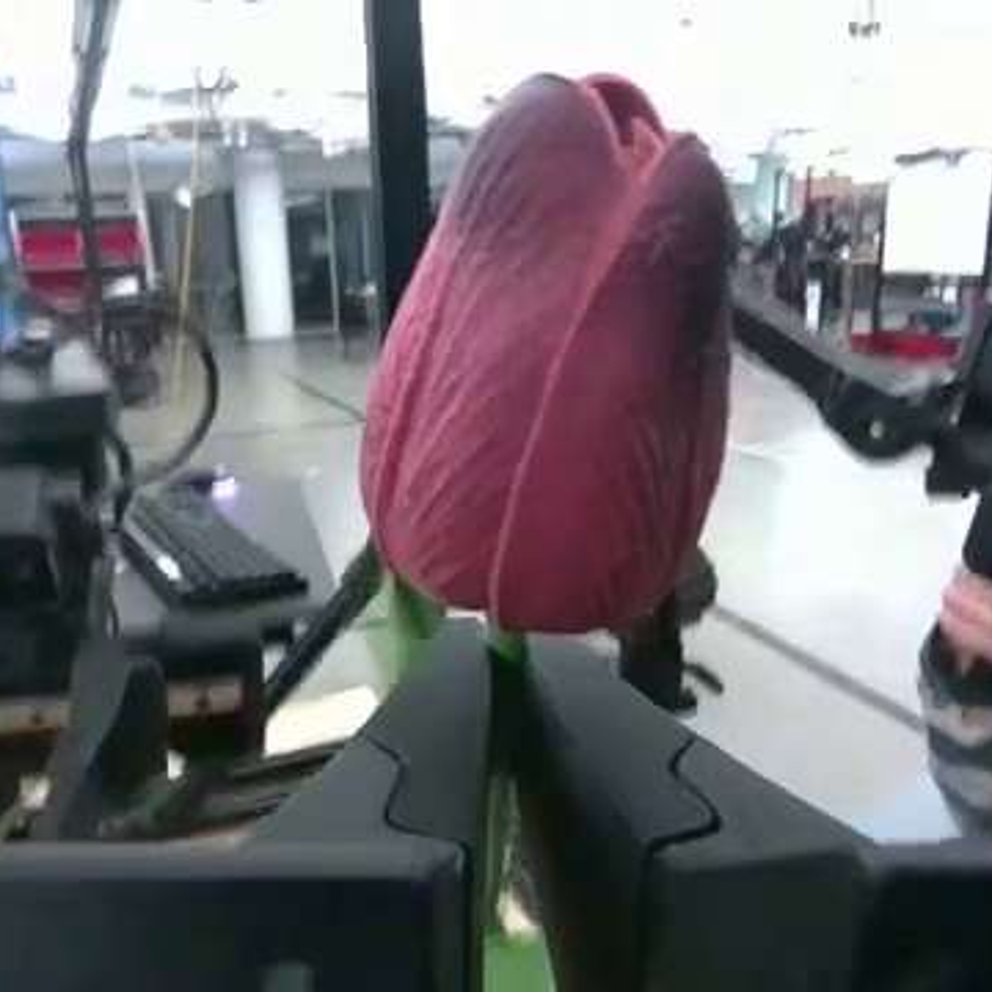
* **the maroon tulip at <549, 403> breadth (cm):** 3.4
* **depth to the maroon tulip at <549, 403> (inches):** 3.3
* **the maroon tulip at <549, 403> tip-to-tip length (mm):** 55
